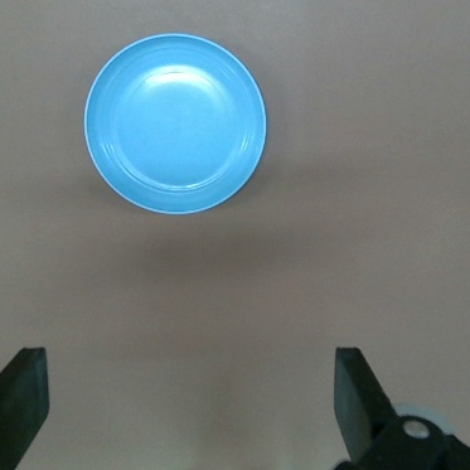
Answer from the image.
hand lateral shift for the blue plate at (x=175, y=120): Left: 4.4 centimetres
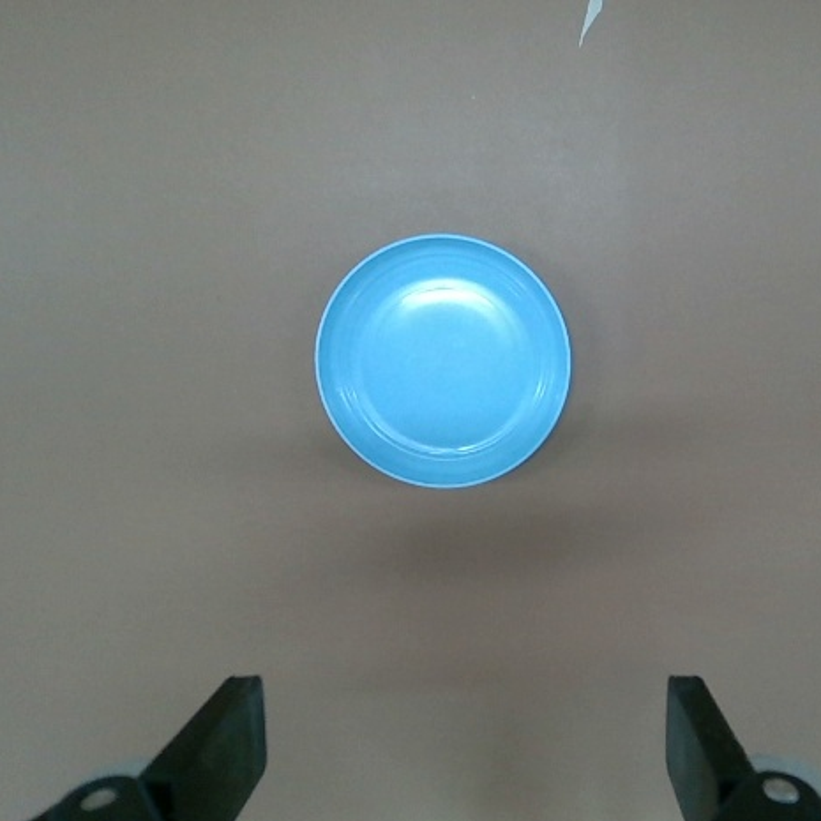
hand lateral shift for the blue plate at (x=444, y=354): Left: 4.3 centimetres
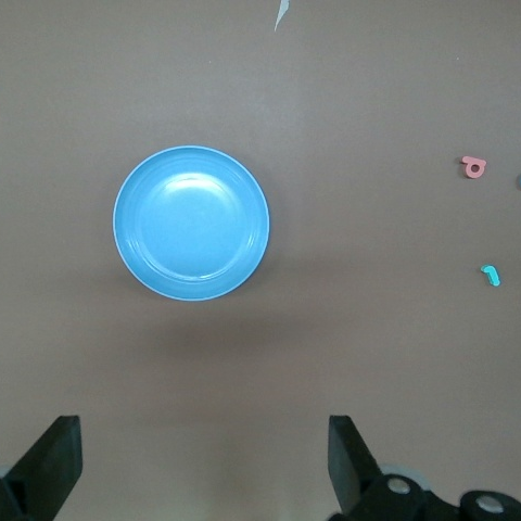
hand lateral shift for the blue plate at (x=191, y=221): Left: 4.4 centimetres
